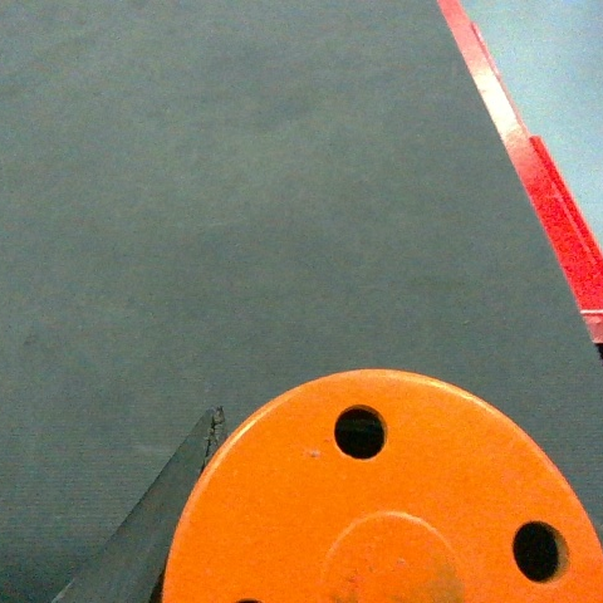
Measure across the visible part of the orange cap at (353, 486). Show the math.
Actual size ≈ 4.7 cm
Endpoints: (195, 486), (569, 486)
Size in the image = 569 − 195 = 374 px
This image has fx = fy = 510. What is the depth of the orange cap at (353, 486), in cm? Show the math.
Distance from the camera = focal length × actual size ÷ size in the image = 510 × 4.7 ÷ 374 = 6.4 cm
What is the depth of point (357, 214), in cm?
42.3
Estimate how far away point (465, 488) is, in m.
0.06
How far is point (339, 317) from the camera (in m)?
0.35
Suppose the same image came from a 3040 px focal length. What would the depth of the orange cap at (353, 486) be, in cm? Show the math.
Distance from the camera = focal length × actual size ÷ size in the image = 3040 × 4.7 ÷ 374 = 38.2 cm
